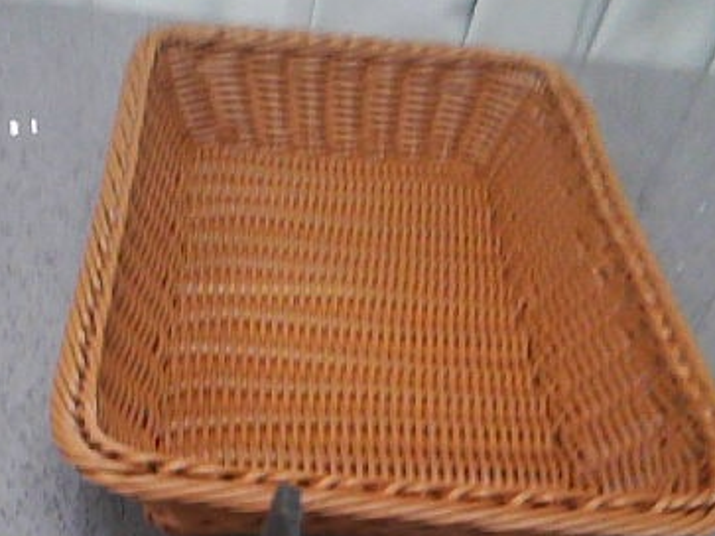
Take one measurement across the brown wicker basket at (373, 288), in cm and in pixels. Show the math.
Real span ~ 24.1 cm
Edge pixels: (81, 276), (668, 293)
Span in the image = sqrt((668 - 81)**2 + (293 - 276)**2) = 587 px
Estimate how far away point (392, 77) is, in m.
0.547
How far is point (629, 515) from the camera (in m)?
0.316
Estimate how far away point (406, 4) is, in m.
0.694
